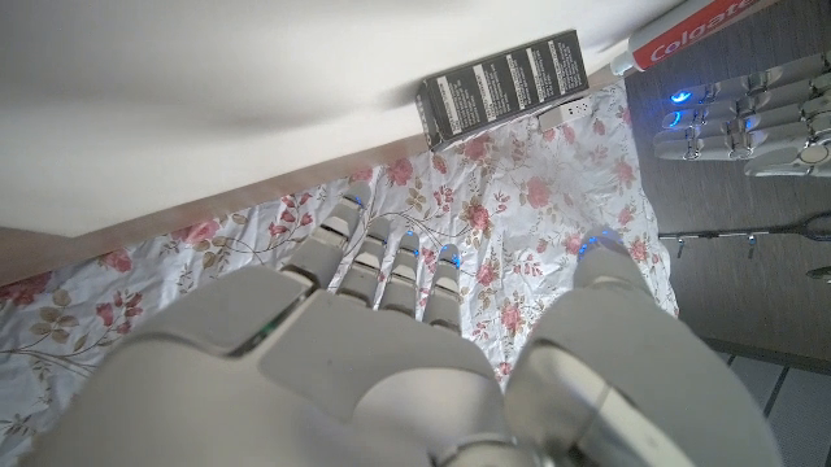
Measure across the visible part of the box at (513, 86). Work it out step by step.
Physical span ≈ 13.4 cm
Edge pixels: (421, 118), (582, 63)
Apparent span = sqrt((582 - 421)^2 + (118 - 63)^2) = 170 px
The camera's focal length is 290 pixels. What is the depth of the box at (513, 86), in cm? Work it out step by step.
Distance = focal length * physical span / apparent span = 290 * 13.4 / 170 = 22.9 cm
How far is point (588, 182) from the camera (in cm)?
90.6
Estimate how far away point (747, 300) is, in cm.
175.0
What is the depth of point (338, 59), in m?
0.140
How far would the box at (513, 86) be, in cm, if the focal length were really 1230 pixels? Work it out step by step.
Distance = focal length * physical span / apparent span = 1230 * 13.4 / 170 = 97.0 cm
